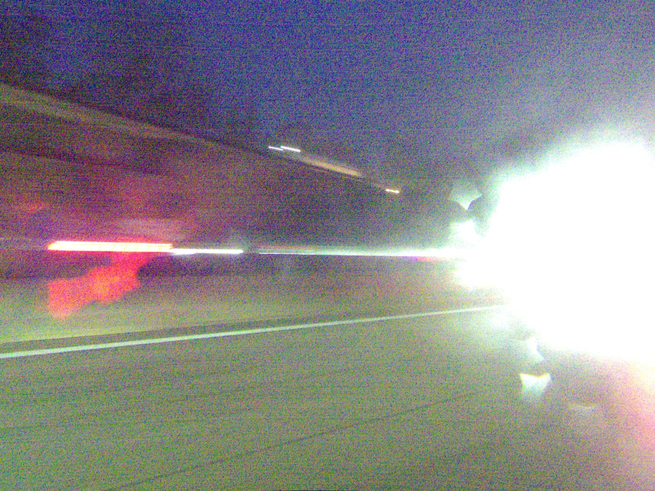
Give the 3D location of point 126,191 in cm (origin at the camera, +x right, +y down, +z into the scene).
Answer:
(-1100, -286, 2178)

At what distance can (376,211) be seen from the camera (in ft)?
125

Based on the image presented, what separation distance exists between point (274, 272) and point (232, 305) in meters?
1.20

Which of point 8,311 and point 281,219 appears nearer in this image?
point 8,311

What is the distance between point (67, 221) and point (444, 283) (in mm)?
18548

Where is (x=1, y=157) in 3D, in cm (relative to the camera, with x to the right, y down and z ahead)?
(-1526, -396, 1844)

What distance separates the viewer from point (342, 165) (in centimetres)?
5079

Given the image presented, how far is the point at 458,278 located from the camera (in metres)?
12.5

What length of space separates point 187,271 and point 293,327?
2.67m

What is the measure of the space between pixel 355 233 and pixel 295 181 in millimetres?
6624

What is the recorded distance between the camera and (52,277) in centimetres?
652

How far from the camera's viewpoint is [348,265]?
37.0 feet

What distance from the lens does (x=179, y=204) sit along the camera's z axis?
24.7 meters

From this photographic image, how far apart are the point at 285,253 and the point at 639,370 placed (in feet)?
27.1

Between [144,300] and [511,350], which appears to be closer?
[511,350]

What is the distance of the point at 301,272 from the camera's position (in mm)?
9295

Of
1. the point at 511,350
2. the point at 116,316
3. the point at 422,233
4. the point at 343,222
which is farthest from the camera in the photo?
the point at 422,233

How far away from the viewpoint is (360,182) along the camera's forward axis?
42326 mm

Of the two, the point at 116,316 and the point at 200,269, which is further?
the point at 200,269

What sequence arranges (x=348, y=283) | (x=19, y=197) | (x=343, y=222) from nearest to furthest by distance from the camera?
(x=348, y=283)
(x=19, y=197)
(x=343, y=222)

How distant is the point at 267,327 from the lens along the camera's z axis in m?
7.51

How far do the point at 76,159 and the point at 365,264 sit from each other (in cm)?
1688

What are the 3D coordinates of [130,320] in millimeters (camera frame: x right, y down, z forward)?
(-3455, 1273, 6969)
